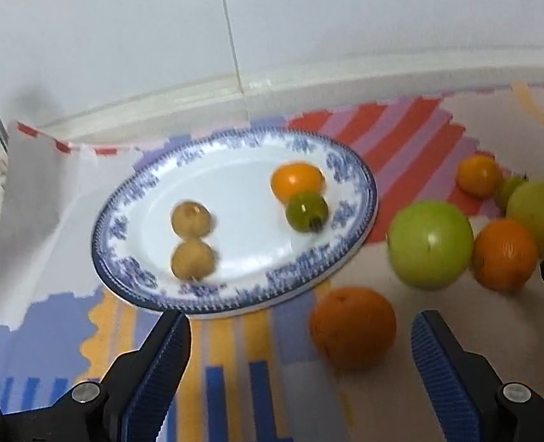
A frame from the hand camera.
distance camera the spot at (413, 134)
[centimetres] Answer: 35 centimetres
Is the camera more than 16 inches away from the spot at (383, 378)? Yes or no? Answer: no
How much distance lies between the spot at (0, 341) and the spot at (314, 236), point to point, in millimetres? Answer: 260 millimetres
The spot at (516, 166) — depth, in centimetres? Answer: 29 centimetres
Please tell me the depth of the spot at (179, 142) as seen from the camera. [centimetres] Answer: 39 centimetres
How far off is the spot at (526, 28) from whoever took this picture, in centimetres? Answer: 35 centimetres
